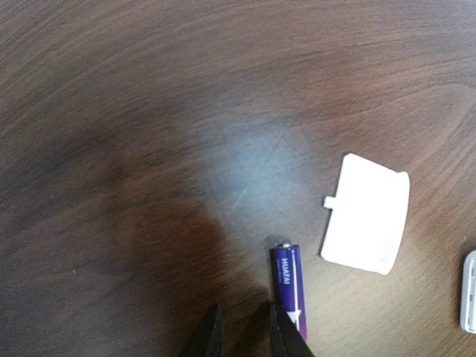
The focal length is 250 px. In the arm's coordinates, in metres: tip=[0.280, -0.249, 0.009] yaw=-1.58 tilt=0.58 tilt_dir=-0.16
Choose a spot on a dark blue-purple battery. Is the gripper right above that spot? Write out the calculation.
Dark blue-purple battery: at (290, 289)
Where the gripper would land: (246, 312)
Error right in the image ≈ 0.017 m
Error up in the image ≈ 0.012 m
Image right, in the arm's axes = (cos(yaw), sin(yaw)) = (cos(-1.58), sin(-1.58)) = (-0.009, -1.000)
Image up, in the arm's axes = (-sin(yaw), cos(yaw)) = (1.000, -0.009)
Move = error right · image right + error up · image up = 0.017 · (-0.009, -1.000) + 0.012 · (1.000, -0.009) = (0.012, -0.017) m
New position = tip + move = (0.280, -0.249) + (0.012, -0.017) = (0.292, -0.266) m
Distance to move = √(0.012² + (-0.017)²) = 0.021 m
Lined up (within 0.02 m)? 0.021 ≥ 0.02, so no
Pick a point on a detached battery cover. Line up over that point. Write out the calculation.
Detached battery cover: at (369, 204)
Where the gripper would land: (246, 312)
Error right in the image ≈ 0.057 m
Error up in the image ≈ 0.046 m
Image right, in the arm's axes = (cos(yaw), sin(yaw)) = (cos(-1.58), sin(-1.58)) = (-0.009, -1.000)
Image up, in the arm's axes = (-sin(yaw), cos(yaw)) = (1.000, -0.009)
Move = error right · image right + error up · image up = 0.057 · (-0.009, -1.000) + 0.046 · (1.000, -0.009) = (0.045, -0.057) m
New position = tip + move = (0.280, -0.249) + (0.045, -0.057) = (0.325, -0.306) m
Distance to move = √(0.045² + (-0.057)²) = 0.073 m
Lined up already (within 0.02 m)? 0.073 ≥ 0.02, so no
